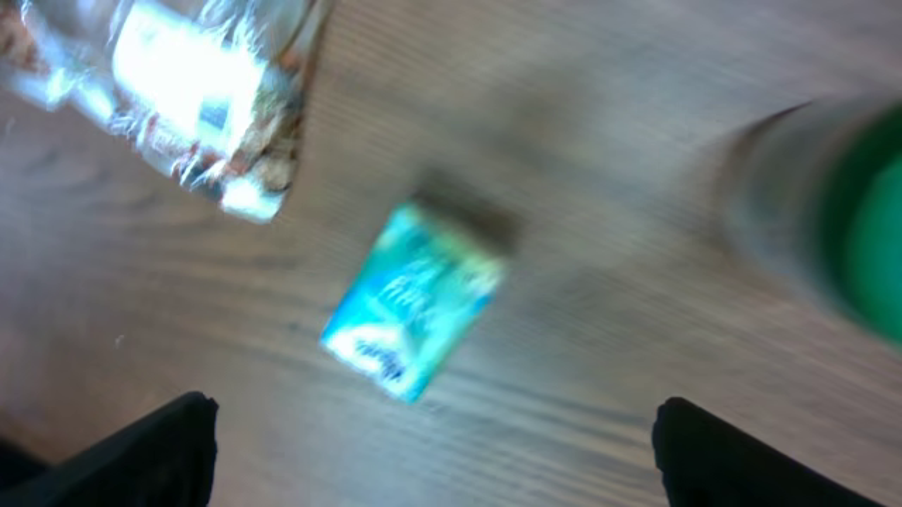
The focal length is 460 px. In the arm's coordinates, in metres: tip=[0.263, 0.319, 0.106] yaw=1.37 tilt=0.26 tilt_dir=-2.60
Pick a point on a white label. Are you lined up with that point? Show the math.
White label: at (192, 75)
Going straight down, the gripper lands at: (487, 290)
Gap right in the image ≈ -0.112 m
Gap up in the image ≈ 0.080 m
Image right, in the arm's axes = (cos(yaw), sin(yaw)) = (cos(1.37), sin(1.37)) = (0.199, 0.980)
Image up, in the arm's axes = (-sin(yaw), cos(yaw)) = (-0.980, 0.199)
Move = gap right × image right + gap up × image up = -0.112 × (0.199, 0.980) + 0.080 × (-0.980, 0.199) = (-0.101, -0.094) m
Target = tip + move = (0.263, 0.319) + (-0.101, -0.094) = (0.162, 0.225) m
Distance to move = √((-0.101)² + (-0.094)²) = 0.138 m
Lined up (within 0.02 m)? 0.138 ≥ 0.02, so no
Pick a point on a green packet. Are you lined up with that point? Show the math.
Green packet: at (417, 296)
Going straight down, the gripper lands at: (487, 290)
Gap right in the image ≈ -0.028 m
Gap up in the image ≈ -0.005 m
Image right, in the arm's axes = (cos(yaw), sin(yaw)) = (cos(1.37), sin(1.37)) = (0.199, 0.980)
Image up, in the arm's axes = (-sin(yaw), cos(yaw)) = (-0.980, 0.199)
Move = gap right × image right + gap up × image up = -0.028 × (0.199, 0.980) + (-0.005) × (-0.980, 0.199) = (-0.001, -0.028) m
Target = tip + move = (0.263, 0.319) + (-0.001, -0.028) = (0.262, 0.291) m
Distance to move = √((-0.001)² + (-0.028)²) = 0.028 m
Lined up (within 0.02 m)? 0.028 ≥ 0.02, so no
